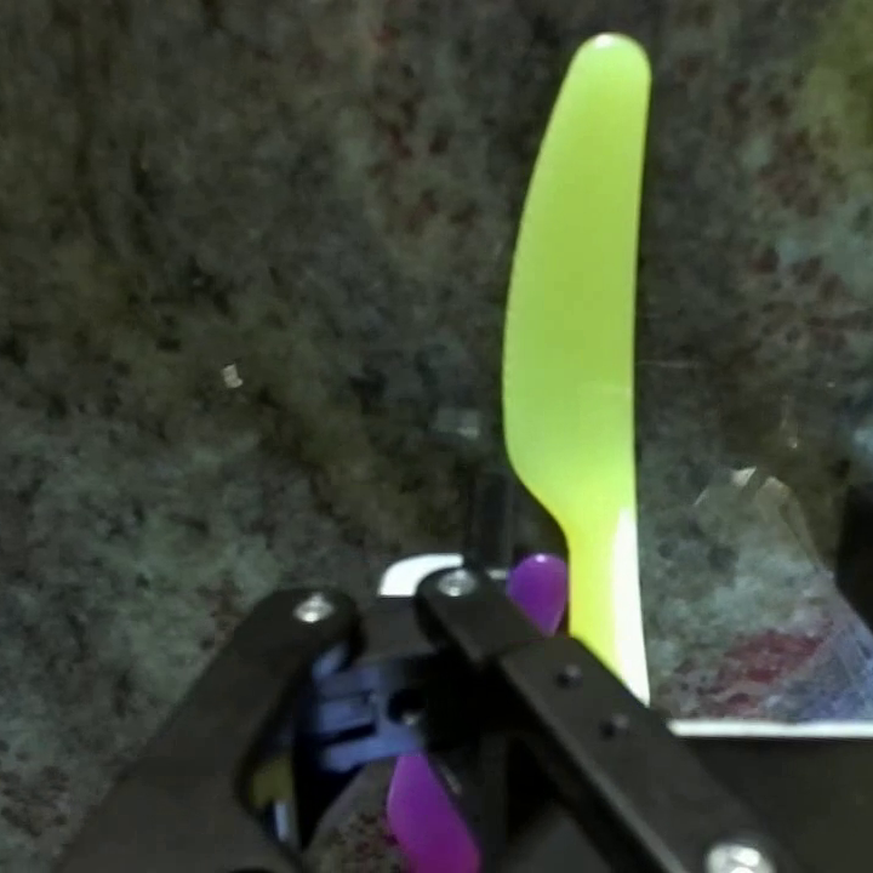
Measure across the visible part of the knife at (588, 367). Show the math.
True size ~ 2.3 cm
Edges: (503, 367), (634, 367)
Apparent size = 634 - 503 = 131 px
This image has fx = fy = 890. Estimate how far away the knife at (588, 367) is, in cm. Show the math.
Depth = focal length * true size / apparent size = 890 * 2.3 / 131 = 15.6 cm
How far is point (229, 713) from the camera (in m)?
0.096
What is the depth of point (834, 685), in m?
0.179
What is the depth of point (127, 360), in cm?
15.5
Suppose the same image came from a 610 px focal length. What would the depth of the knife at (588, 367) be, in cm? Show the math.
Depth = focal length * true size / apparent size = 610 * 2.3 / 131 = 10.7 cm
